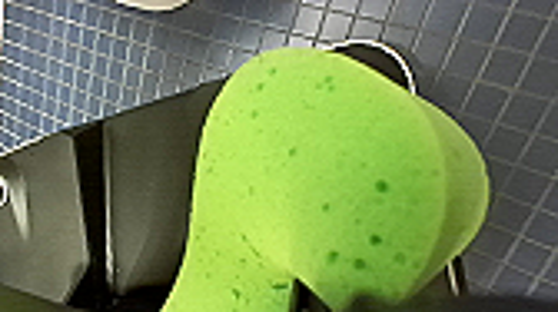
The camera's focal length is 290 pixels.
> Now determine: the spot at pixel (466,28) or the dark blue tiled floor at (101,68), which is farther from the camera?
dark blue tiled floor at (101,68)
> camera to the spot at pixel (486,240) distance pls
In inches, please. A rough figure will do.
19
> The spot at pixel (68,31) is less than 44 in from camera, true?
yep
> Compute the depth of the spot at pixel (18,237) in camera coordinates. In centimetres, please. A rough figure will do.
44
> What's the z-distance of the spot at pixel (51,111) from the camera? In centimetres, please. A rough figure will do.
81
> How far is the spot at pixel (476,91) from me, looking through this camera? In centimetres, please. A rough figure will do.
45
